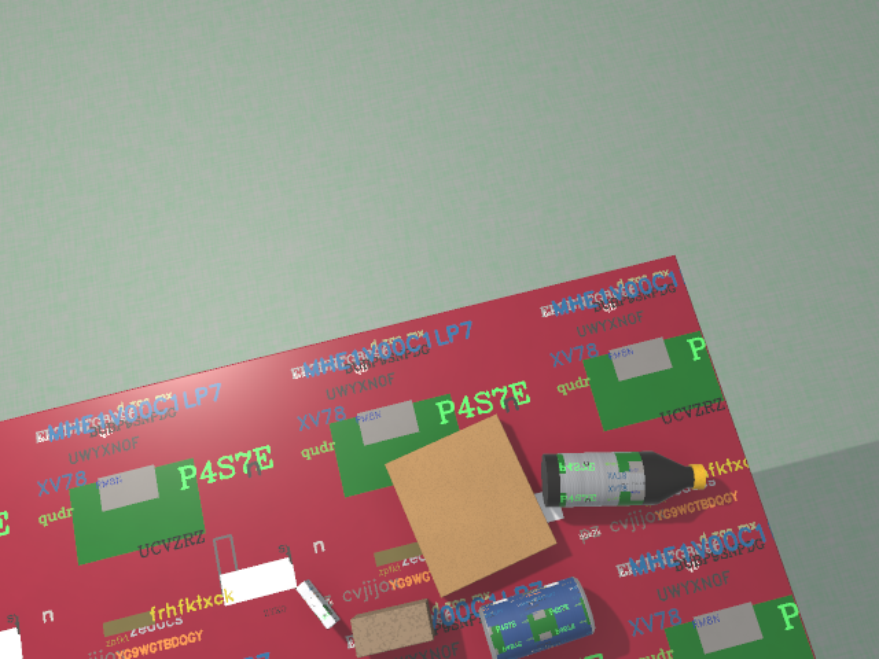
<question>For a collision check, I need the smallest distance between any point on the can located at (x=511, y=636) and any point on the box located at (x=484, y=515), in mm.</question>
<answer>27</answer>
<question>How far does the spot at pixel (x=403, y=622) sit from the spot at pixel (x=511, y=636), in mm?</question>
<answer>123</answer>
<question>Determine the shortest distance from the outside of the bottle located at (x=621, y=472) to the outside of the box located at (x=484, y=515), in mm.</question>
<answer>6</answer>
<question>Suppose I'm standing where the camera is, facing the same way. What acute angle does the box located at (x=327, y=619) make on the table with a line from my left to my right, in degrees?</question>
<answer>49</answer>
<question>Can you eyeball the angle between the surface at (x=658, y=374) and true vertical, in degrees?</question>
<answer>90</answer>
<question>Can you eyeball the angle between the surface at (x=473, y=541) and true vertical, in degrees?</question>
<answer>90</answer>
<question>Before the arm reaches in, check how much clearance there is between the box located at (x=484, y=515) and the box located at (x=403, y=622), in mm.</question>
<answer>17</answer>
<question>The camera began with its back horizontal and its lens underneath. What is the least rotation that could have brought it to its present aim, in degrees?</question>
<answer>15</answer>
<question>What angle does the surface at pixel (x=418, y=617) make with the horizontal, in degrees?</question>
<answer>0</answer>
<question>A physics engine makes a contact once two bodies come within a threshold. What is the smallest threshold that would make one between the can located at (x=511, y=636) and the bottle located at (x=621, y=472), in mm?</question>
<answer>80</answer>
